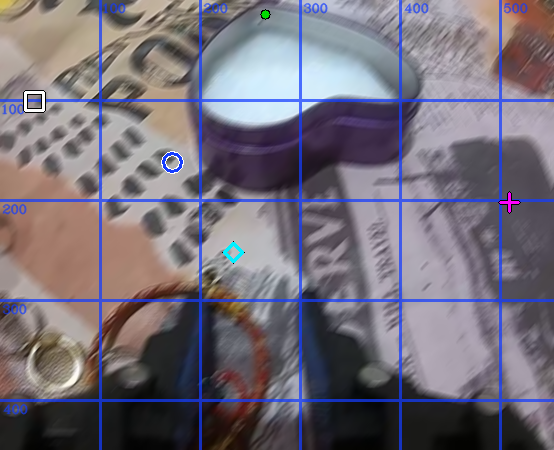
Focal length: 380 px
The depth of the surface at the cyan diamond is 13.4 cm.
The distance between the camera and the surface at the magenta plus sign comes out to 14.9 cm.
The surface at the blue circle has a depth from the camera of 16.0 cm.
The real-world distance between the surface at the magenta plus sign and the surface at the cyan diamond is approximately 12.1 cm.
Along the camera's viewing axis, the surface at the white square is 16.8 cm out.
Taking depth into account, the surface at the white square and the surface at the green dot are 13.2 cm apart.
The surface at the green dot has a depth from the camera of 17.9 cm.
